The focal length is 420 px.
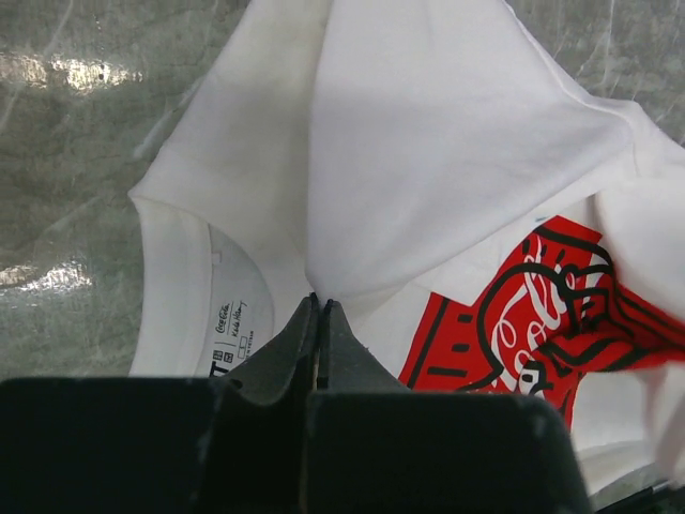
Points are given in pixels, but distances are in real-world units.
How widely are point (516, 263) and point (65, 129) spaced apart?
261mm

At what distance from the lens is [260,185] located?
7.85 inches

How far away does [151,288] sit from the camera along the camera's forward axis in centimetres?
19.2

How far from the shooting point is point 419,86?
0.635 feet

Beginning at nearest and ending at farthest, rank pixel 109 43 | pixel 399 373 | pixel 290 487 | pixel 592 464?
1. pixel 290 487
2. pixel 109 43
3. pixel 399 373
4. pixel 592 464

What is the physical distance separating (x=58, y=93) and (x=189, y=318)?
109 millimetres

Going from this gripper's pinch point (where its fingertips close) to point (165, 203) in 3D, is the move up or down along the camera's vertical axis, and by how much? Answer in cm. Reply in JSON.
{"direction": "up", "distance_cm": 4.2}

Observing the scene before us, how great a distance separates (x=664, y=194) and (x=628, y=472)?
0.353 m

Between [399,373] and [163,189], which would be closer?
[163,189]

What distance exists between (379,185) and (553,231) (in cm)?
16.2

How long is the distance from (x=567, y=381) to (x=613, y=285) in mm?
82

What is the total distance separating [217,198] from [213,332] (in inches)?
2.69

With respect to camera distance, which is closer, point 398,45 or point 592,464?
point 398,45

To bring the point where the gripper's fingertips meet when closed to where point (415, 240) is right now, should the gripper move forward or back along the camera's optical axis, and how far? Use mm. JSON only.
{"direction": "forward", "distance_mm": 48}

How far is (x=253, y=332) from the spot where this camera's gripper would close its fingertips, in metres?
0.083

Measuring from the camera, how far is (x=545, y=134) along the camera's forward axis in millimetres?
222

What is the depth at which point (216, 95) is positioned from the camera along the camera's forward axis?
17.9 cm

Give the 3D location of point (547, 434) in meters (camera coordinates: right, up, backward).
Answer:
(0.016, -0.013, -0.032)

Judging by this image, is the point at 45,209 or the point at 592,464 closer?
the point at 45,209

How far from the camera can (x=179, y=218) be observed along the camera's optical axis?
18.7cm

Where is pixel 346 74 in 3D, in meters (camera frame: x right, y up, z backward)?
(0.002, 0.080, -0.180)

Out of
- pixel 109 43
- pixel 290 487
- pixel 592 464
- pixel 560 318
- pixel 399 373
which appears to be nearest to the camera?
pixel 290 487

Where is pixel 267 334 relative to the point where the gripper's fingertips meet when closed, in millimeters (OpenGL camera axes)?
(-33, -22, -74)

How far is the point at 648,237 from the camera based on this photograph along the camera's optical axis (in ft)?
0.946

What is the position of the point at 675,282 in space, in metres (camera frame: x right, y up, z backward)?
(0.229, -0.015, -0.283)

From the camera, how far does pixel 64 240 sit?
0.566ft

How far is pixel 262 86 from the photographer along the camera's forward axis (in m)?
0.186
